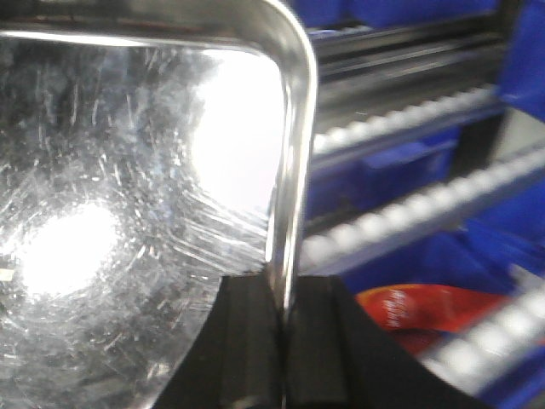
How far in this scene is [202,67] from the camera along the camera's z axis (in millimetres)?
175

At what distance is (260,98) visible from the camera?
171 mm

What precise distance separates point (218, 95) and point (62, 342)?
0.387ft

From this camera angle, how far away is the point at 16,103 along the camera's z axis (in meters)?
0.17

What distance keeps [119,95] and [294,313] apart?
0.402 feet

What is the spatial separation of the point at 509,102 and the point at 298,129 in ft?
2.00

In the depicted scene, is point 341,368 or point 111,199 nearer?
point 341,368

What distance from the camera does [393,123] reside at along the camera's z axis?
1.872ft

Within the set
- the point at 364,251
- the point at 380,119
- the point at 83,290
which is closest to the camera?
the point at 83,290

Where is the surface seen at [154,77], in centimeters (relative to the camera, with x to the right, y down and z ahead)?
(-4.9, -4.8, 17.7)

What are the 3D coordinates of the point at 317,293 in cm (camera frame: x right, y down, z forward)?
(1.2, 2.7, 11.1)

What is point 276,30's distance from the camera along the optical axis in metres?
0.16

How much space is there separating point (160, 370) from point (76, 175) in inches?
3.48

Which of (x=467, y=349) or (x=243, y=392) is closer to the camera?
(x=243, y=392)

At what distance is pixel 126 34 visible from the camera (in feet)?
0.58

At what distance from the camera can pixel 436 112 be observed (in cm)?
61.0

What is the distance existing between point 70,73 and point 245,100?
74mm

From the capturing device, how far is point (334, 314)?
10.2cm

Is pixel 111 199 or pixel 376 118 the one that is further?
pixel 376 118

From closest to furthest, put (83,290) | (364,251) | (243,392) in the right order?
(243,392) < (83,290) < (364,251)

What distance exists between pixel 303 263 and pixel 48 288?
252mm

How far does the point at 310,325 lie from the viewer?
0.326 ft

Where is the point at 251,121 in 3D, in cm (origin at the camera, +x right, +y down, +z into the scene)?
(-0.8, -2.8, 16.9)
